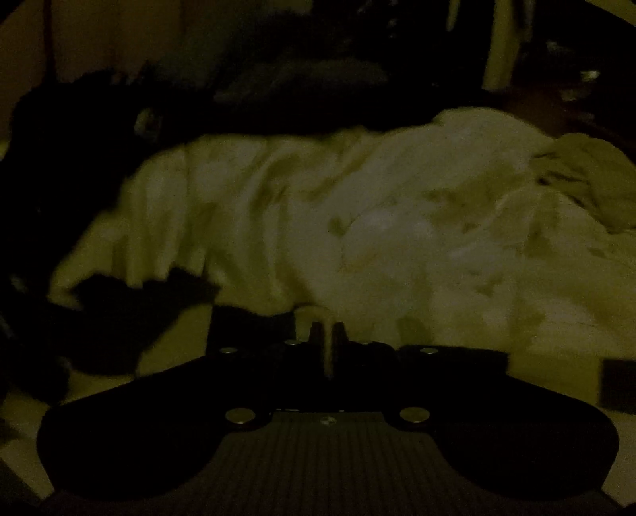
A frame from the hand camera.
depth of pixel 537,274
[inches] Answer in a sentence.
The z-distance from the camera to pixel 537,274 is 9.1 inches.
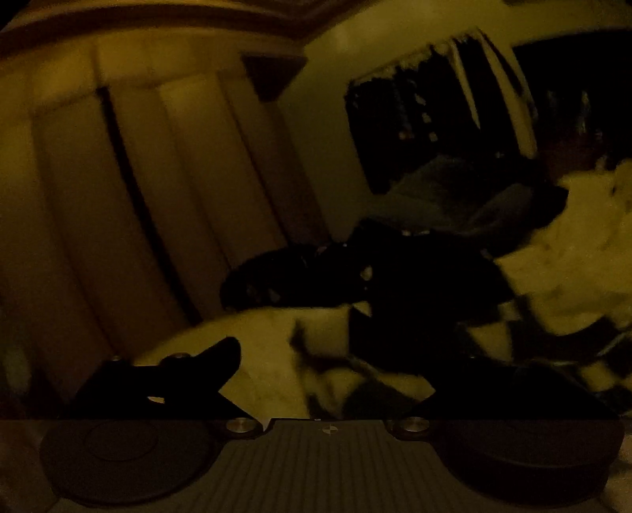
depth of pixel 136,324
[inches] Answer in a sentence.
The z-distance from the camera to pixel 136,324 is 38.2 inches.
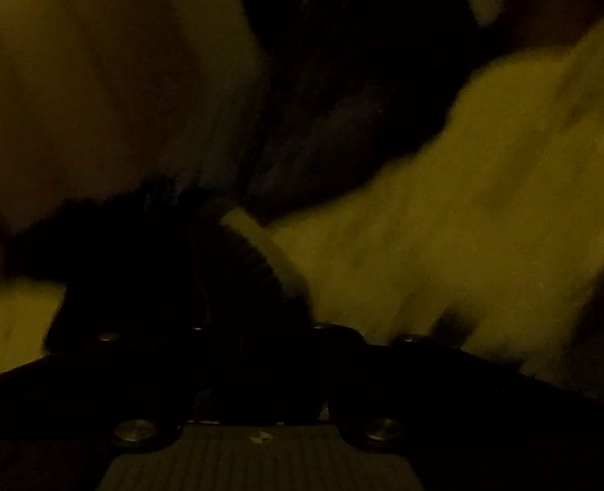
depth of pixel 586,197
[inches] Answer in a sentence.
The z-distance from the camera to pixel 586,197 is 15.8 inches.
